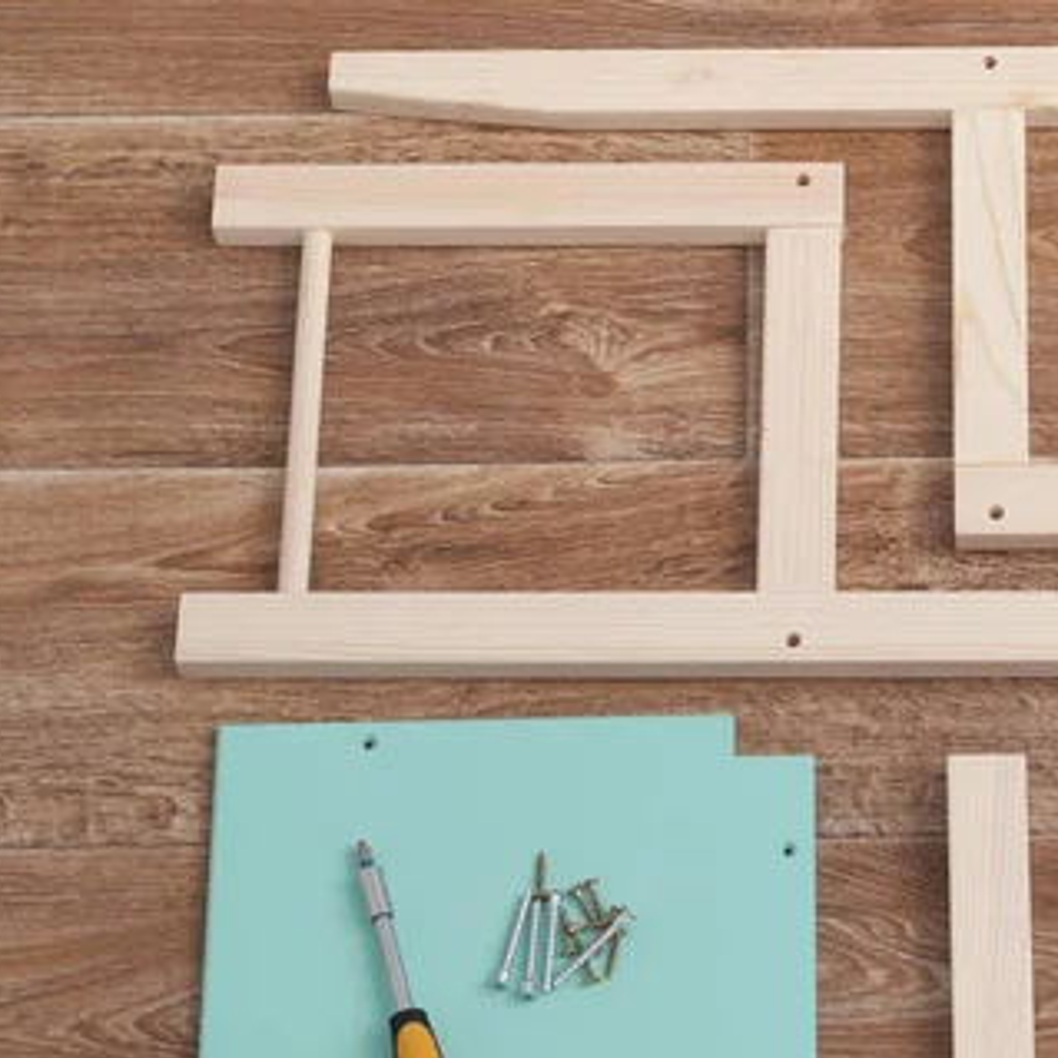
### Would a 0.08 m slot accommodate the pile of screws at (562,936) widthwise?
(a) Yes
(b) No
a

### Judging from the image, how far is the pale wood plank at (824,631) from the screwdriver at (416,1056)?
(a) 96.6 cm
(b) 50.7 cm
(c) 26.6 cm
c

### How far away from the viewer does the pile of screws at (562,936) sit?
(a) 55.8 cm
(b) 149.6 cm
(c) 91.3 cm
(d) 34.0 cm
b

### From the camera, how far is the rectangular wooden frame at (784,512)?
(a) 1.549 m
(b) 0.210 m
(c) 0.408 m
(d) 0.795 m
a

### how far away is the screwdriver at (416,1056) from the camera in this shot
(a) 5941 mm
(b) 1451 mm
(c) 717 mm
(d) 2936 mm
b

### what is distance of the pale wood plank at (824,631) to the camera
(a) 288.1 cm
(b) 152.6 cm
b

